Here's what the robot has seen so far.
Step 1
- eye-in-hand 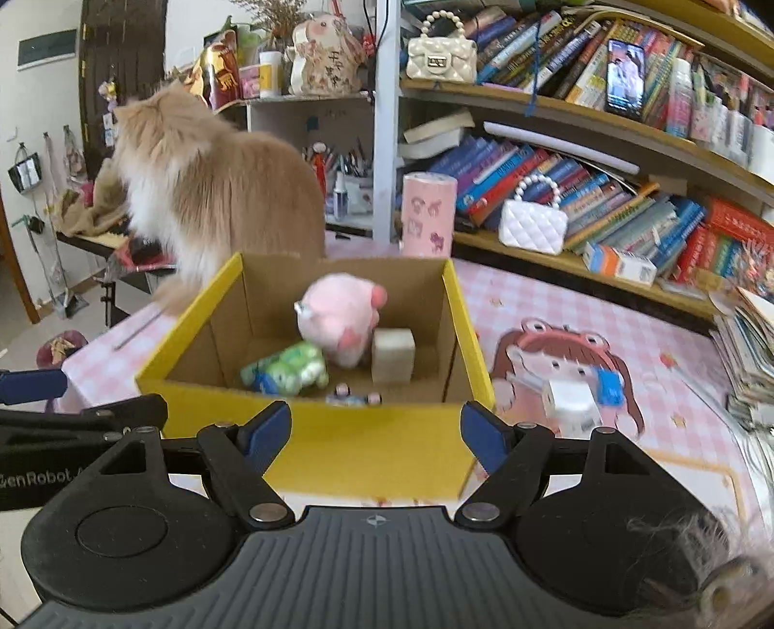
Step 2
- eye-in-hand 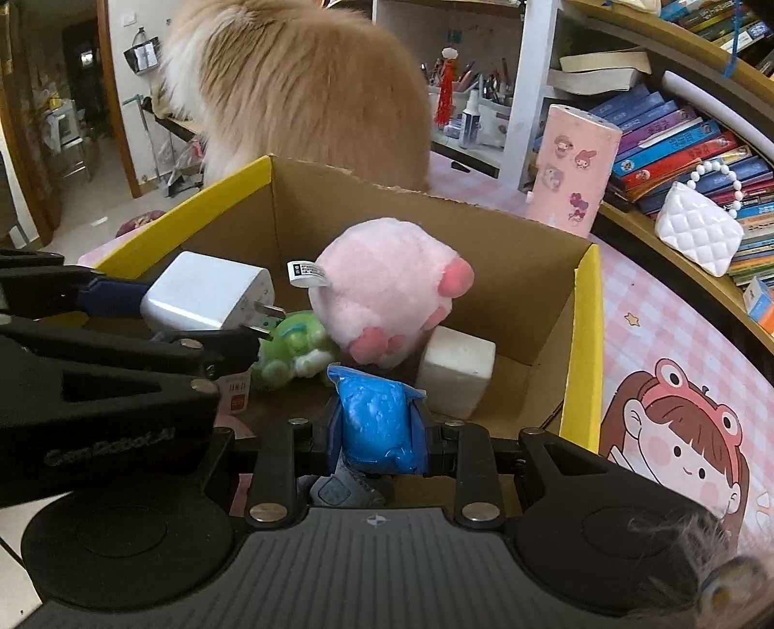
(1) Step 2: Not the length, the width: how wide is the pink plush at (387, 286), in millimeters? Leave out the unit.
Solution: 77
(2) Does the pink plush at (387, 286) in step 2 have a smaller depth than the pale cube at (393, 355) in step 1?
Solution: Yes
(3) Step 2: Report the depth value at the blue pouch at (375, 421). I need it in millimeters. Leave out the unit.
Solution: 128
